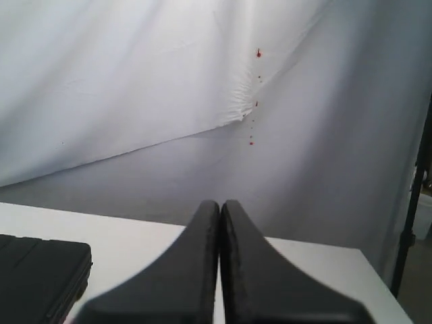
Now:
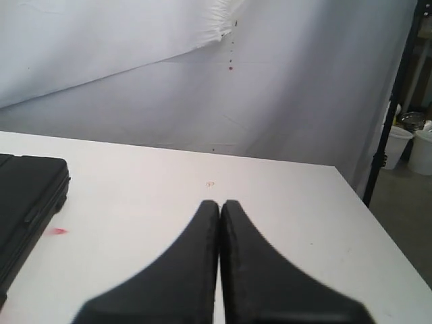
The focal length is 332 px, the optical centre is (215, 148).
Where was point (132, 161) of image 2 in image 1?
[153, 241]
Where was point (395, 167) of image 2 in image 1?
[426, 238]
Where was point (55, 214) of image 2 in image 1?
[75, 303]
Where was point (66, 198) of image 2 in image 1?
[87, 284]
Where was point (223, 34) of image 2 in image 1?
[244, 115]
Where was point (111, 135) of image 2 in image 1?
[133, 205]
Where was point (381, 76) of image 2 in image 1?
[402, 154]
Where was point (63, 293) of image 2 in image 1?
out of view
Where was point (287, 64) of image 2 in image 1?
[306, 141]
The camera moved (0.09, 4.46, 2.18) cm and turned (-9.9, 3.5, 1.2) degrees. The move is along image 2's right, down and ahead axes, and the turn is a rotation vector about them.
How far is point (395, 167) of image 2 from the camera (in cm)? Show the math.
Match in image 1: (426, 238)
Lens distortion: small
With the camera's turn undone = (426, 238) rotated by (9.9, -3.5, -1.2) degrees = (394, 173)
Parallax in y = 173 - 167 = 6 px, too small to triangulate
Estimated depth ≈ 303.9 cm
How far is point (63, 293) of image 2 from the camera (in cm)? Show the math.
Match in image 1: out of view, so can't triangulate
Estimated depth ≈ 35.3 cm
